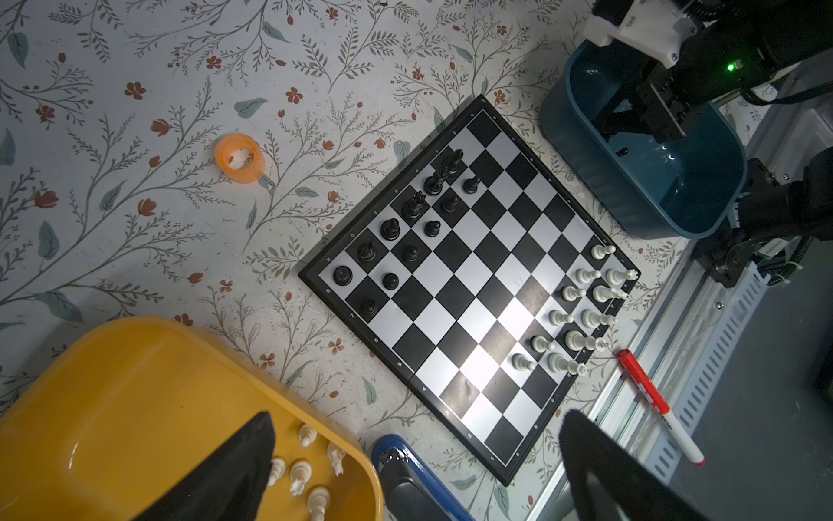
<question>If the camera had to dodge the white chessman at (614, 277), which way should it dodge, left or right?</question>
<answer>left</answer>
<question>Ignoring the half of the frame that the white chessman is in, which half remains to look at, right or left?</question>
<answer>left</answer>
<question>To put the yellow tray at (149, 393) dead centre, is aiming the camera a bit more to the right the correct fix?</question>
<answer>no</answer>
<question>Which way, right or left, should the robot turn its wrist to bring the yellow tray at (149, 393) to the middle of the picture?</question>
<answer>left</answer>
